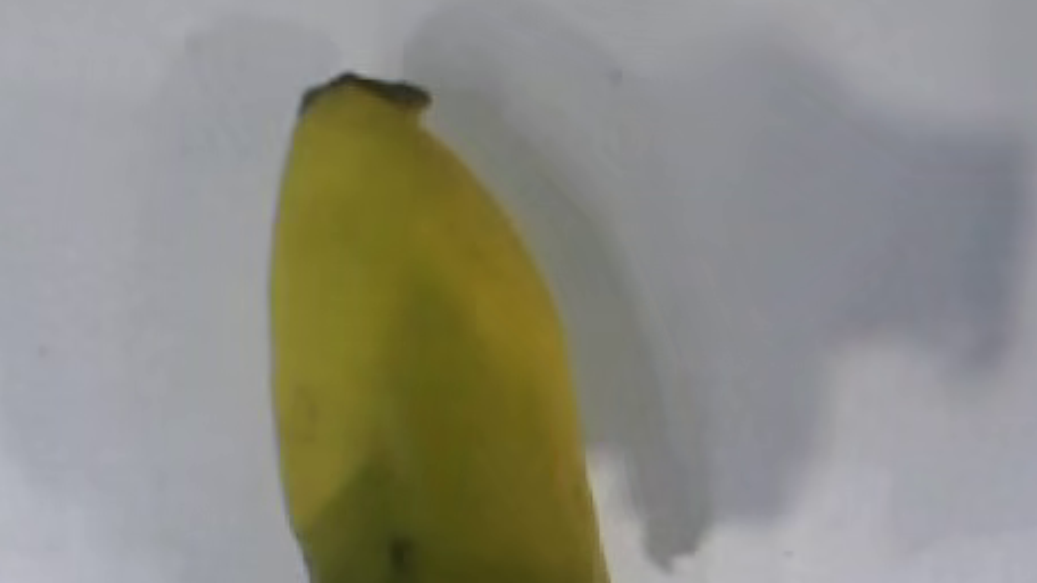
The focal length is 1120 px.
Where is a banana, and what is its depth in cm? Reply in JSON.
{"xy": [434, 472], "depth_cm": 11.2}
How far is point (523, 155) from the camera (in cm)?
13.6
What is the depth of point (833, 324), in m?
0.14
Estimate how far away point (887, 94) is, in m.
0.13
